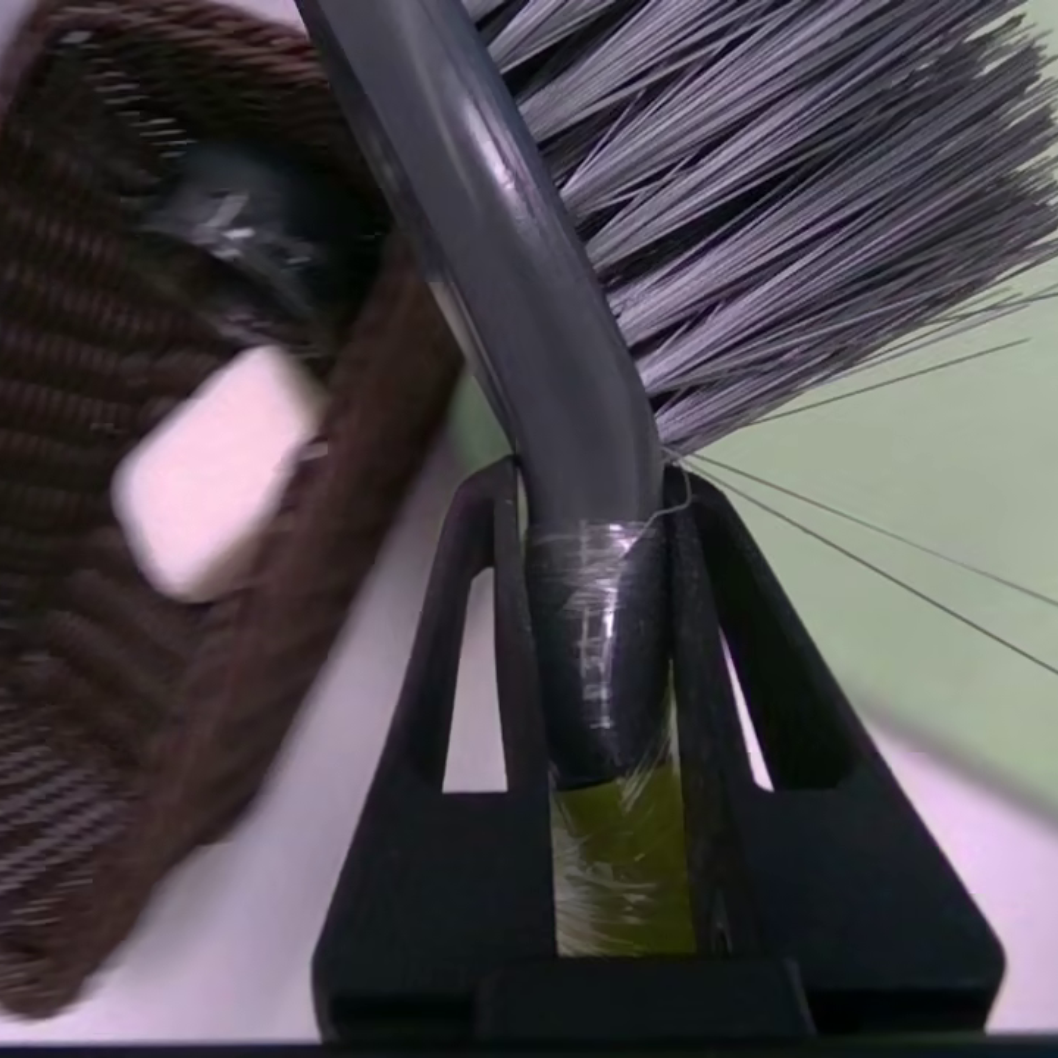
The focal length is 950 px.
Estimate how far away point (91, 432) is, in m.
0.391
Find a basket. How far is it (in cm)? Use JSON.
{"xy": [2, 707], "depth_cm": 38.5}
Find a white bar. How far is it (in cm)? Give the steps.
Pixel: (215, 470)
Edges: (137, 559), (312, 394)
Apparent size = √((312 - 137)² + (559 - 394)²) = 241 px
Actual size ≈ 9.1 cm
Distance from the camera = focal length · actual size / apparent size = 950 · 9.1 / 241 = 35.9 cm
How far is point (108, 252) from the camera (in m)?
0.369
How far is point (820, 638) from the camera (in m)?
0.284
